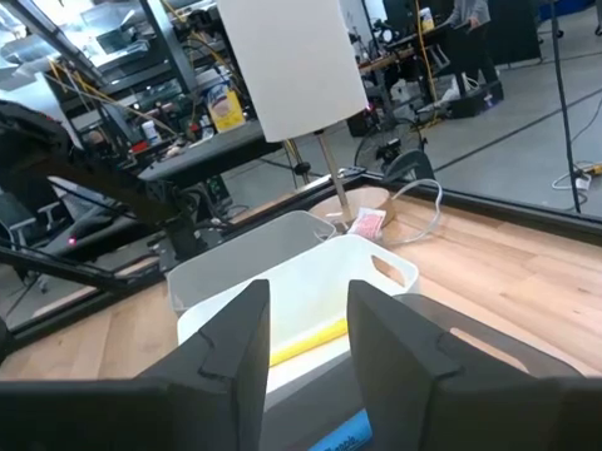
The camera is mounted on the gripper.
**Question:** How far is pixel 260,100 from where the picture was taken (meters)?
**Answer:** Approximately 0.575 meters

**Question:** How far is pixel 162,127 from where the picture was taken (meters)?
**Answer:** Approximately 4.027 meters

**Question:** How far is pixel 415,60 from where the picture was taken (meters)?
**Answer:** Approximately 4.586 meters

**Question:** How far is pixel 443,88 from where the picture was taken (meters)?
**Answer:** Approximately 4.565 meters

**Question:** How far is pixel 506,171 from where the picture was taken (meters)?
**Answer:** Approximately 2.745 meters

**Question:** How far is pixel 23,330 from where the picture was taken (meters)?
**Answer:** Approximately 0.709 meters

